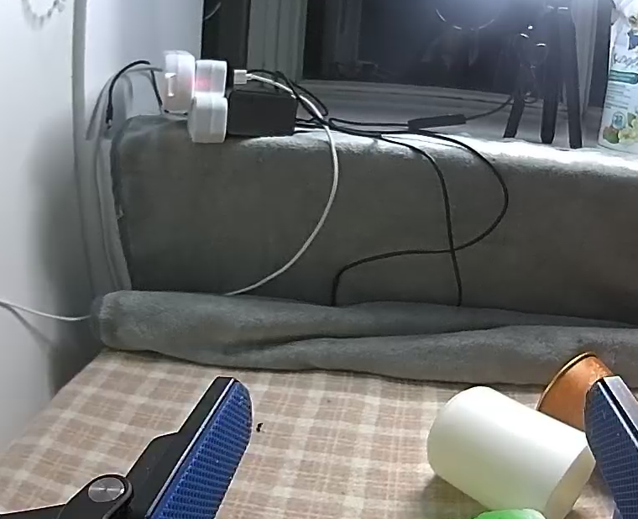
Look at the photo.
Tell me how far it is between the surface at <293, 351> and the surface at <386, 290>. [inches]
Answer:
4.0 in
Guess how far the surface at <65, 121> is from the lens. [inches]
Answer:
18.6 in
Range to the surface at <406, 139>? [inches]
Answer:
17.4 in
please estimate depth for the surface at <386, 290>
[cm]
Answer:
47.5 cm
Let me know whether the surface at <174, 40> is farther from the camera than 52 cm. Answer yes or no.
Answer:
yes
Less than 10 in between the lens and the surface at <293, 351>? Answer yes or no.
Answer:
no
